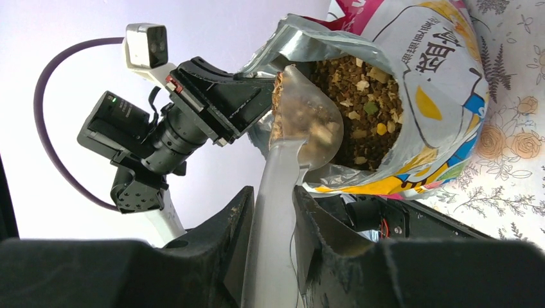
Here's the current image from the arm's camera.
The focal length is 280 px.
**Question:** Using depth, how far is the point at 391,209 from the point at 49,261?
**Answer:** about 56.5 centimetres

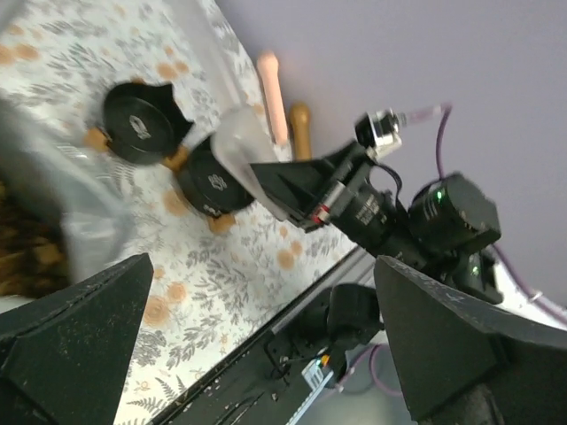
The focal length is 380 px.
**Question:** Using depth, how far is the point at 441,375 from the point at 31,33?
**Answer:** about 68.6 centimetres

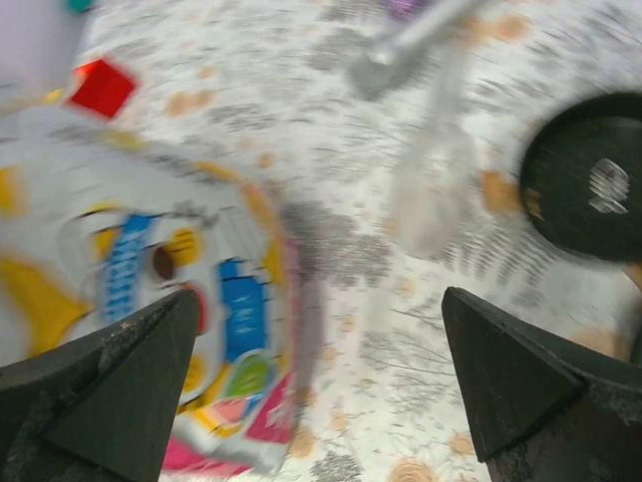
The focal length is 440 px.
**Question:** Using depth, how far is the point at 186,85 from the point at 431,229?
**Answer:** about 38.5 centimetres

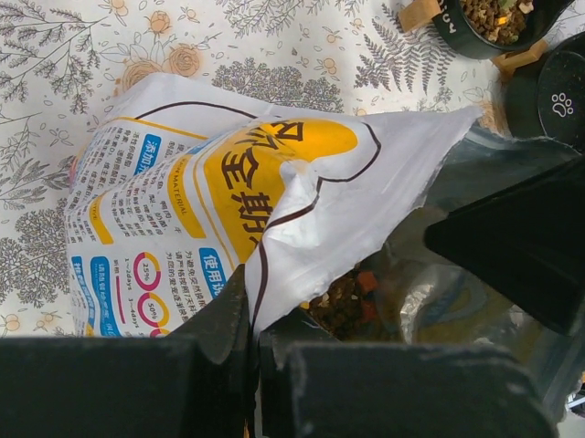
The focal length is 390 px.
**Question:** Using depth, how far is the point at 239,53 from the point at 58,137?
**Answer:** about 18.2 centimetres

